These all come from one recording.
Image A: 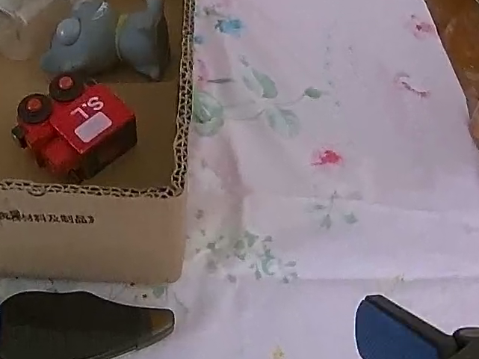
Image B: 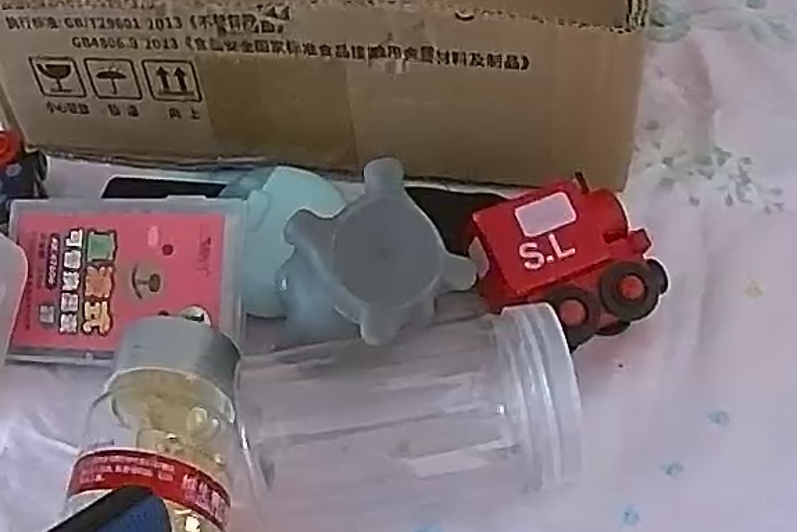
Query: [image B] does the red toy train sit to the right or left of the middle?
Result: right
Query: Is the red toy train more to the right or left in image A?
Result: left
